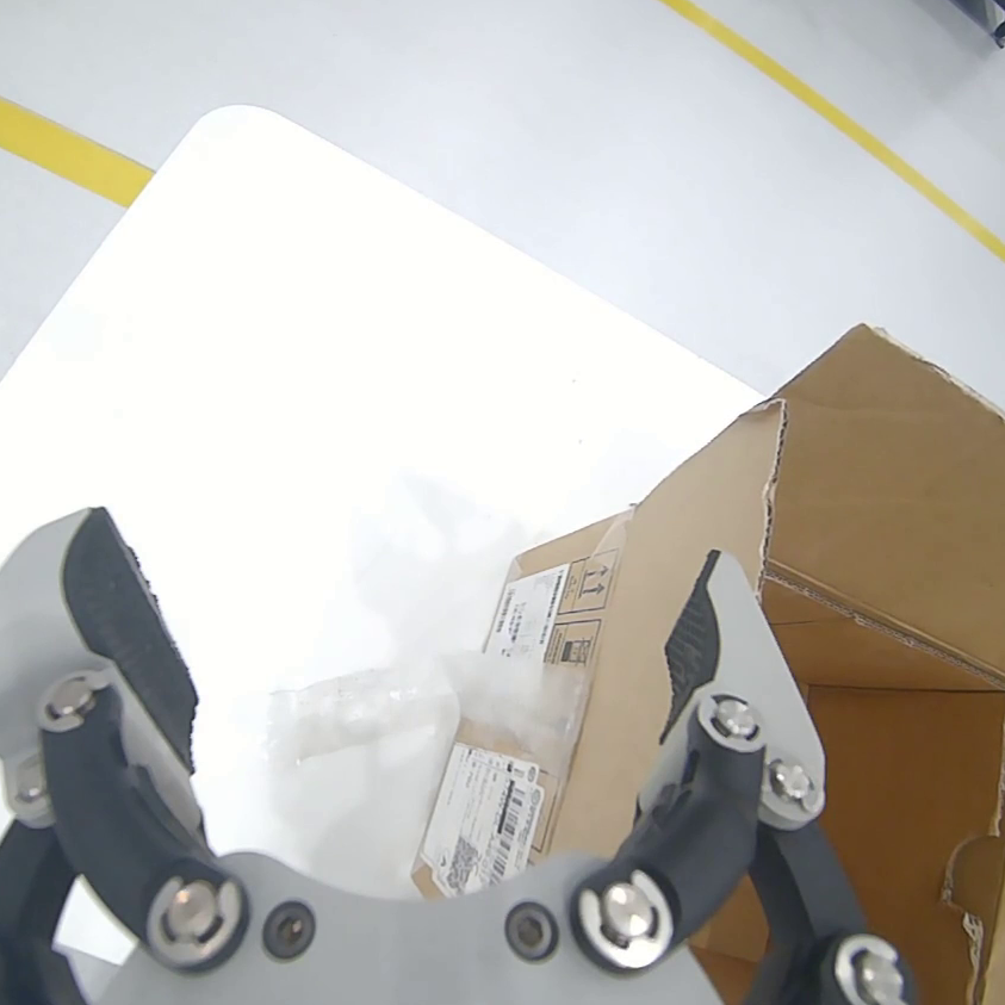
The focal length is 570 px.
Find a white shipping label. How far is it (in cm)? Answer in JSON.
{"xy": [529, 603], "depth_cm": 37.3}
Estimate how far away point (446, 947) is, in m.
0.062
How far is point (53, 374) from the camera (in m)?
0.381
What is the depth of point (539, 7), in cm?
143.5
